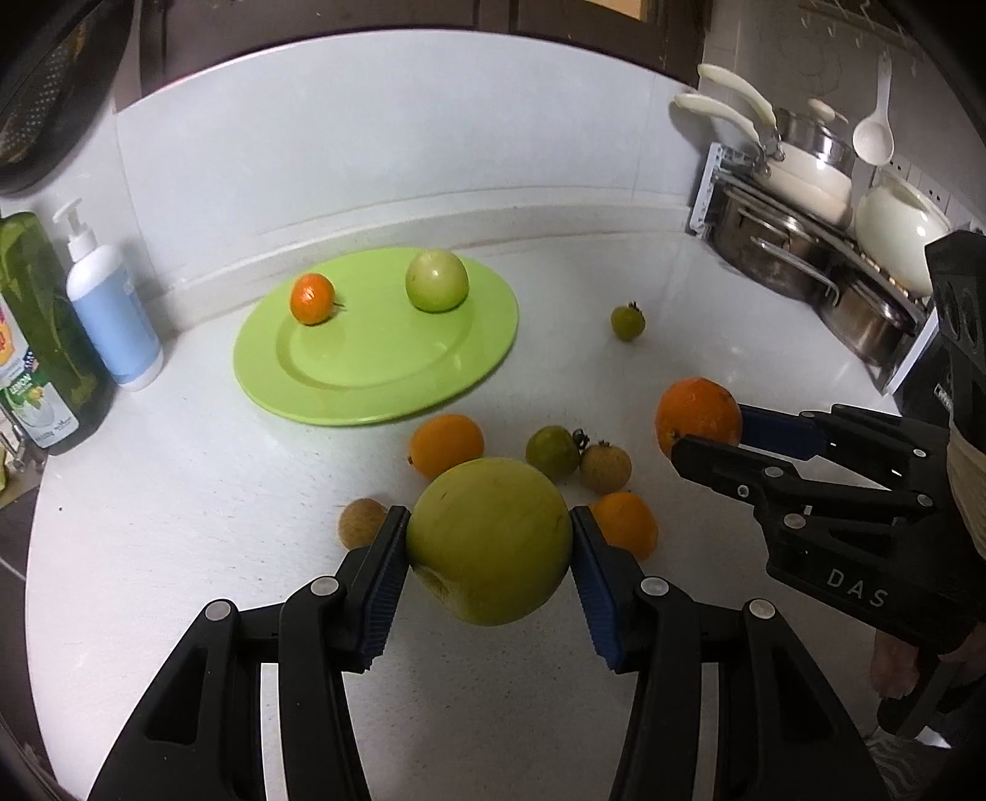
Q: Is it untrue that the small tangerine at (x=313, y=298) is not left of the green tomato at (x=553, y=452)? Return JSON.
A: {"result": "yes"}
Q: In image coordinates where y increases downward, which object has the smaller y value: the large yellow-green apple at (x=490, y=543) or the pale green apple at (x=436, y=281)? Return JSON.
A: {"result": "the pale green apple"}
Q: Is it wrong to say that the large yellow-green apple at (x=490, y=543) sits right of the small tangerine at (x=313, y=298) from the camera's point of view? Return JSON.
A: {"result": "no"}
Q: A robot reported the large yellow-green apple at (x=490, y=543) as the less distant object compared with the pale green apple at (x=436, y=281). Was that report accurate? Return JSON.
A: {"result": "yes"}
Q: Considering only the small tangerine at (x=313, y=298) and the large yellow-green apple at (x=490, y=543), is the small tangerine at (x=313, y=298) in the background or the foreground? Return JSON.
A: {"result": "the background"}
